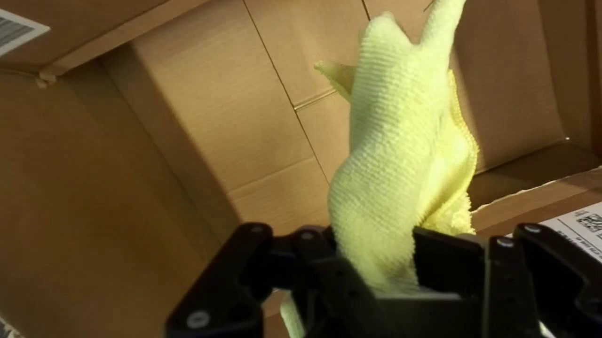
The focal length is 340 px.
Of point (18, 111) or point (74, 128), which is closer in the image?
point (18, 111)

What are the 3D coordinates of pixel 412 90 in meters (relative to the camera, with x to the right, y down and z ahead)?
(0.042, -0.031, 0.130)

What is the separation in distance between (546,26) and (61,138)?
18.90 inches

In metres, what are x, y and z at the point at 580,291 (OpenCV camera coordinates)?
(0.077, 0.034, 0.096)

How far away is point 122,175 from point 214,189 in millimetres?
127

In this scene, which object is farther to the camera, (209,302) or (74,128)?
(74,128)

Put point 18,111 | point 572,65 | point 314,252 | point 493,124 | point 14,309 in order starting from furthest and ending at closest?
point 493,124 → point 572,65 → point 18,111 → point 14,309 → point 314,252

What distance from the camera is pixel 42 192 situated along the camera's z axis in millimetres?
230

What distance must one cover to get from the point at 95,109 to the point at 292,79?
0.645 feet

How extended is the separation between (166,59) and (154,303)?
24.7cm

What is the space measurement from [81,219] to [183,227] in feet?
0.452

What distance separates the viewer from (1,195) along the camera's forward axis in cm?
20.4

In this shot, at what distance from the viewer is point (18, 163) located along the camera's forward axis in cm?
22.3

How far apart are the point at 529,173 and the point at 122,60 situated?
0.479 m

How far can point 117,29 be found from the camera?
24.8 cm

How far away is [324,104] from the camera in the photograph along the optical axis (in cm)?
39.4

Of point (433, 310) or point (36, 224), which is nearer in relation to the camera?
point (433, 310)

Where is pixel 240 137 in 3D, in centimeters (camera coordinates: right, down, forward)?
(-7.3, -3.9, 40.7)

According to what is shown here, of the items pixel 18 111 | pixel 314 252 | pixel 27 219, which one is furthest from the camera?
pixel 18 111

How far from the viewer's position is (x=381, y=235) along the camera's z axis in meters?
0.123

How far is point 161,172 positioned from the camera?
38.8 centimetres

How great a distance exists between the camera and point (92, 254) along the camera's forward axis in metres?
0.250

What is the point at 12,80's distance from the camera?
24.4 centimetres
